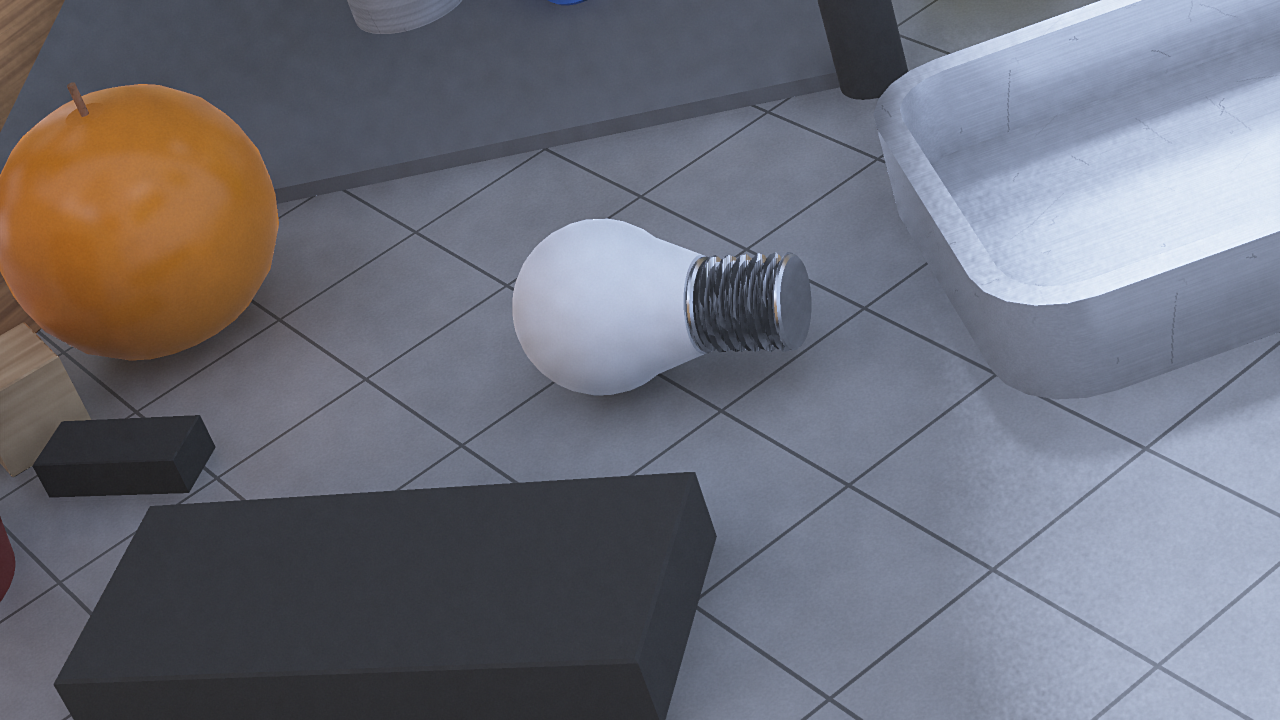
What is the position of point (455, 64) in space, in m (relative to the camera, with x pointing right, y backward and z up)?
(-0.062, -0.821, 0.099)

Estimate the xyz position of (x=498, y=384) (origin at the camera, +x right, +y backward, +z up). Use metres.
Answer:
(-0.039, -0.677, -0.007)

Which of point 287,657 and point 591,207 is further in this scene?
point 591,207

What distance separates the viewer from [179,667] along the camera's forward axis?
1.906 ft

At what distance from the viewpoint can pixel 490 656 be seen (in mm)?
554

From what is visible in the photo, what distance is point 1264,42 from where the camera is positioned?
70.3cm

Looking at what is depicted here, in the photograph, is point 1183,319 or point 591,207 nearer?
point 1183,319

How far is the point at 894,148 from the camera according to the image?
2.172 ft

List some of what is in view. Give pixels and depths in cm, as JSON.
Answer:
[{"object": "block", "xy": [124, 456], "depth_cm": 67.6}]

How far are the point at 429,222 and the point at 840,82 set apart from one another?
0.13 m

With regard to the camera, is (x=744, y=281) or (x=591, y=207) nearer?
(x=744, y=281)

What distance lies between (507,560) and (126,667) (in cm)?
9.6

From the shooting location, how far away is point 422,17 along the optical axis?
33.38 inches

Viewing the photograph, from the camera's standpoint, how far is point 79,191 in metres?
0.69

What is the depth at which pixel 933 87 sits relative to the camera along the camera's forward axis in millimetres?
689

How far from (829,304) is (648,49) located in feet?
0.53

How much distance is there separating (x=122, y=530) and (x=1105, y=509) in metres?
0.27

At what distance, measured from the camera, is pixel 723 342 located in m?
0.64
